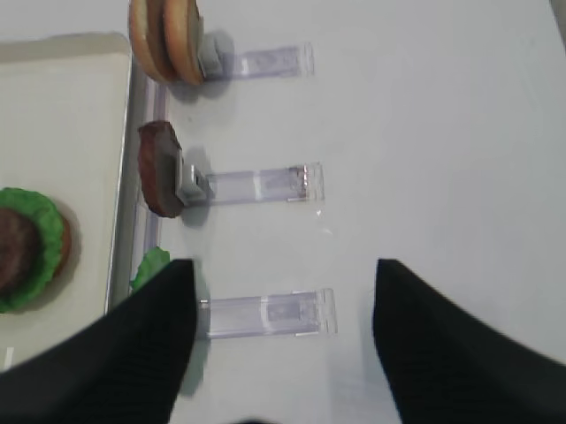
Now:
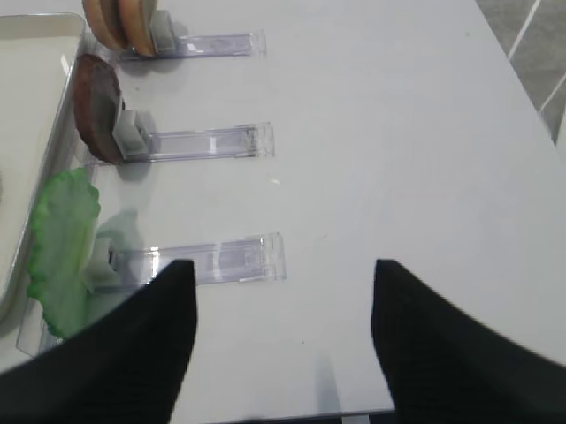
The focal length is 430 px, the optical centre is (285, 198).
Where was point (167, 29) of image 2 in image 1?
[214, 52]
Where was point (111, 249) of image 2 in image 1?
hidden
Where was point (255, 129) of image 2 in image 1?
[305, 170]
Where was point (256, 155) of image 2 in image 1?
[306, 199]
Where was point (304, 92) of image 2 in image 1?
[354, 122]
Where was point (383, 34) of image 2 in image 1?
[440, 45]
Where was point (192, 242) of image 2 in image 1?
[251, 293]
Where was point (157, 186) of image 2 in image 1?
[216, 233]
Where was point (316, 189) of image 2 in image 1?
[365, 238]
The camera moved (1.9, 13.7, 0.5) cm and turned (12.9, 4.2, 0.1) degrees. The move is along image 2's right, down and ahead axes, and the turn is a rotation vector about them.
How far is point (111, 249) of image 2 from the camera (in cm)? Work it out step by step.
In image 1: hidden, so can't triangulate
Estimated depth ≈ 32.2 cm
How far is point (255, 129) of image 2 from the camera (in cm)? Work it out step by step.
In image 1: (305, 170)
Lens distortion: small
With the camera's turn undone = (305, 170) rotated by (-12.9, -4.2, -0.1) degrees = (273, 267)
Shift in y = 267 − 129 = 138 px
Pixels from centre = 267 − 198 = 69 px
Depth = (focal length × move down − pixels from centre × move ahead) / shift = (430 × 13.7 − 69 × 0.5) / 138 = (5891 − 34.5) / 138 = 5856.5 / 138 = 42.4 cm
